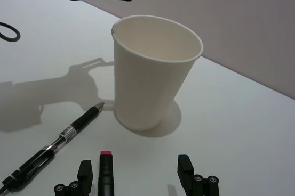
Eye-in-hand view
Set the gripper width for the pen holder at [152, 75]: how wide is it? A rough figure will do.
Just about 3 in.
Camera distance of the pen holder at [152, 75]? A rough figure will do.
I'd say 7 in.
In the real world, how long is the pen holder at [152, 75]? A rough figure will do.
Maybe 5 in.
